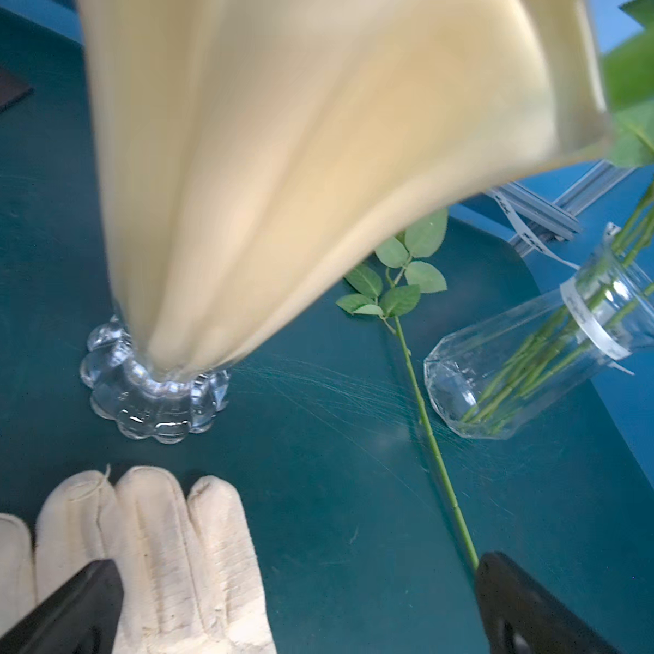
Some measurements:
Question: Robot, how far are your fingertips from the green leaf @ (424, 276)? Roughly is fine. Say it as you would aloud.
Answer: Fourteen inches.

Question: Along the gripper's pointing direction, how far is the fingertip plane from the flower stem @ (421, 403)? Roughly is fine. Say it as you would aloud.
Answer: Nine inches.

Question: Would the hand remain short of the glove @ (177, 543) following a 1 inch forward move along its axis?
Answer: Yes.

Question: Sighting down the gripper, is the glove @ (177, 543) within 2 inches of that line?
Answer: No.

